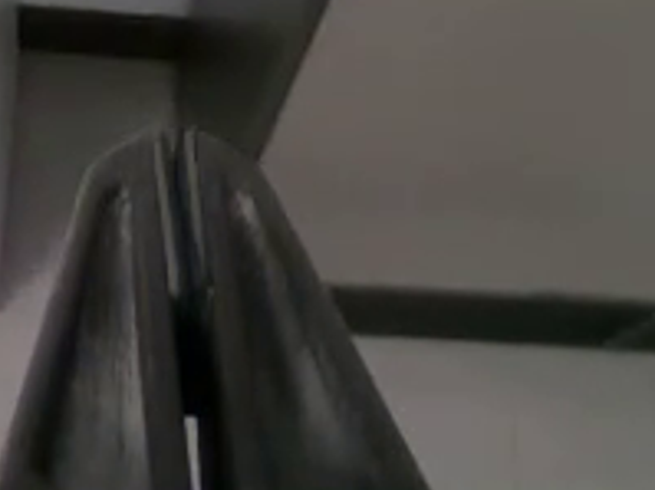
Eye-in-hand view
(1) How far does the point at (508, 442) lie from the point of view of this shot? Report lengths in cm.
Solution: About 113.8 centimeters.
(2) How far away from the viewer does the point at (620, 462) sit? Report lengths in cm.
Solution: 116.8 centimeters or so.
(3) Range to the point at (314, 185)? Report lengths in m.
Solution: Its depth is about 0.813 meters.
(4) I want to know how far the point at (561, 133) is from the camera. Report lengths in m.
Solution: Looks like 0.774 meters.
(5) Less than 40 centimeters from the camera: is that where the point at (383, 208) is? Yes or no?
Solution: No
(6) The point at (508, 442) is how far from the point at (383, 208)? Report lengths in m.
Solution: About 0.372 meters.
